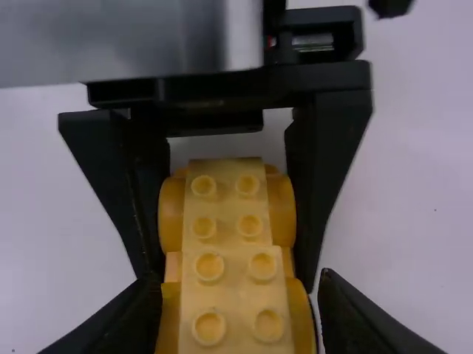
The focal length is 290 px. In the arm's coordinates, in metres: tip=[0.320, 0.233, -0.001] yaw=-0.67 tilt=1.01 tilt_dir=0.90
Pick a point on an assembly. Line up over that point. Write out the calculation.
Assembly: at (233, 292)
Spot straight below the gripper: (239, 286)
Offset right in the picture: about -0.002 m
Offset up in the picture: about -0.003 m
Picture right, in the arm's axes = (cos(yaw), sin(yaw)) = (cos(-0.67), sin(-0.67)) = (0.784, -0.621)
Picture up, in the arm's axes = (-sin(yaw), cos(yaw)) = (0.621, 0.784)
Move = offset right * picture right + offset up * picture up = -0.002 * (0.784, -0.621) + (-0.003) * (0.621, 0.784) = (-0.003, -0.001) m
New position = tip + move = (0.320, 0.233) + (-0.003, -0.001) = (0.317, 0.232) m
Distance to move = sqrt((-0.003)^2 + (-0.001)^2) = 0.003 m
Already lined up (within 0.02 m)? 0.003 < 0.02, so yes
